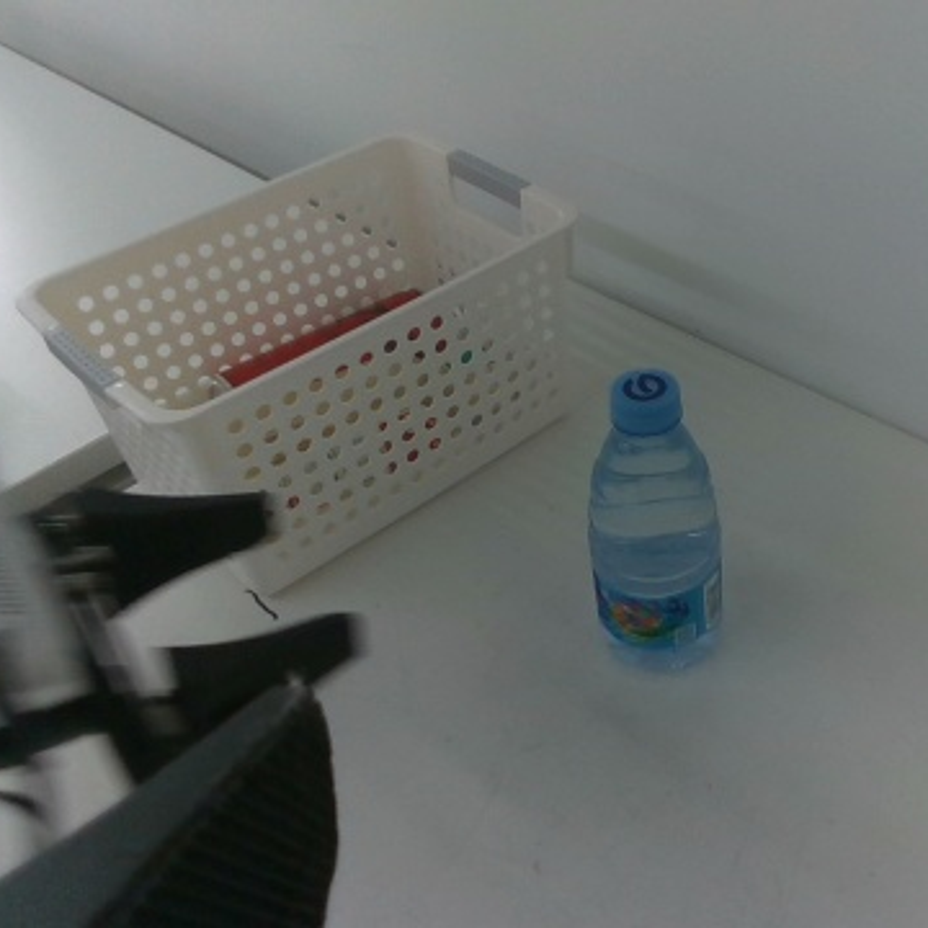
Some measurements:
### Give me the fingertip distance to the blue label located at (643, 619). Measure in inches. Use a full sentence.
The blue label located at (643, 619) is located 17.7 in from the end effector's fingertips.

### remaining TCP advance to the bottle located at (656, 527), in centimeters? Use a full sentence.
Measured along the approach axis, the fingertips are short of the bottle located at (656, 527) by 39.1 cm.

